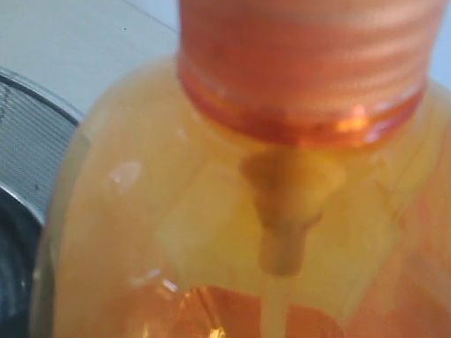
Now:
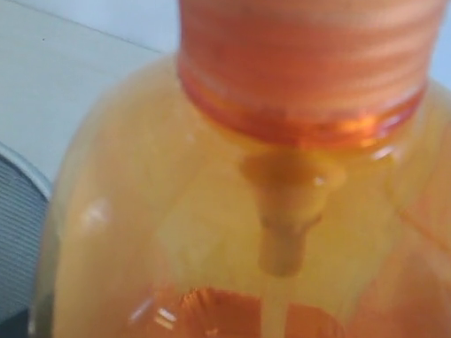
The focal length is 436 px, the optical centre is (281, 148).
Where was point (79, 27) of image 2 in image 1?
[157, 24]
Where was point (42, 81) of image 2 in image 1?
[116, 68]
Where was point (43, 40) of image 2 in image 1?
[124, 29]
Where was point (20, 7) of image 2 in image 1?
out of view
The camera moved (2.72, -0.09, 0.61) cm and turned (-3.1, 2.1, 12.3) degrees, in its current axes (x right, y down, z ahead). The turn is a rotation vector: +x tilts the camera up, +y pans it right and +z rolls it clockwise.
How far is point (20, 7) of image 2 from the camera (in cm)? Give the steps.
In image 1: out of view, so can't triangulate
Depth by eye ≈ 41.8 cm
